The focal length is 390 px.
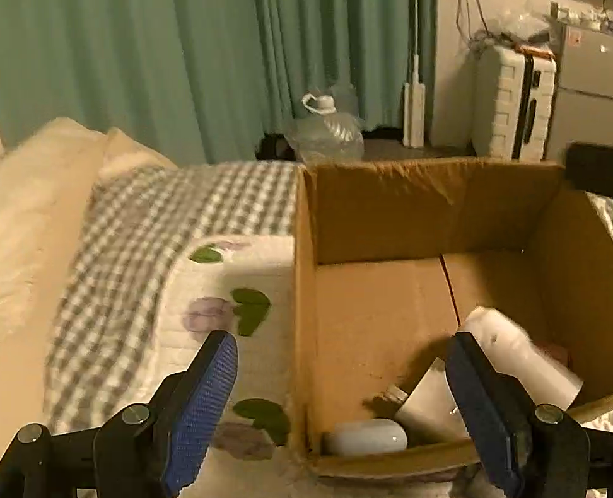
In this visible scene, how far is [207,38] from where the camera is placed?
1.38 metres

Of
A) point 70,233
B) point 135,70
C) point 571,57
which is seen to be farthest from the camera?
point 571,57

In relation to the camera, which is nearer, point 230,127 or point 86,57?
point 86,57

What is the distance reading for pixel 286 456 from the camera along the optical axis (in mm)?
242

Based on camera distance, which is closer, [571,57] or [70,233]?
[70,233]

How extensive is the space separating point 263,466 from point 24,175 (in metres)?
0.50

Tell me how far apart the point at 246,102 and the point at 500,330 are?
1.83m

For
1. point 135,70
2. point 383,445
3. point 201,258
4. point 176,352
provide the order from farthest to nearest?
point 135,70, point 201,258, point 176,352, point 383,445

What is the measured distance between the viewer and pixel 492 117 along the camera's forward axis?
1.50 meters

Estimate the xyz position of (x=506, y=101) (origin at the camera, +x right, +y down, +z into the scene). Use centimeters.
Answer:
(83.9, -62.5, 140.2)

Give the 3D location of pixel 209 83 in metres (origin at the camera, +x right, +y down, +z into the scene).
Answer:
(-0.411, -0.677, 1.470)

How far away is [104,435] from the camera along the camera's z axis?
7.1 centimetres

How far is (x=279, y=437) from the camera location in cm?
25.5

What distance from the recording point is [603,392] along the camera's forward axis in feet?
0.68

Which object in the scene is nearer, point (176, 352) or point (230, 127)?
point (176, 352)

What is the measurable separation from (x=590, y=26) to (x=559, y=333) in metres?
1.69

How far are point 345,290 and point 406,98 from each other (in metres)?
1.91

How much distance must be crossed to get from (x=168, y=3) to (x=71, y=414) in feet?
4.32

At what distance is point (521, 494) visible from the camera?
5.9 cm

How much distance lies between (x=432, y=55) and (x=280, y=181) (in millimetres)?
1736

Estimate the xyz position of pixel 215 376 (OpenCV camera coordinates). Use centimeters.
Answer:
(-2.6, 3.5, 10.2)

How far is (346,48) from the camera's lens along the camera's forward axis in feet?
6.18

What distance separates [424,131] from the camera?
205.7 cm
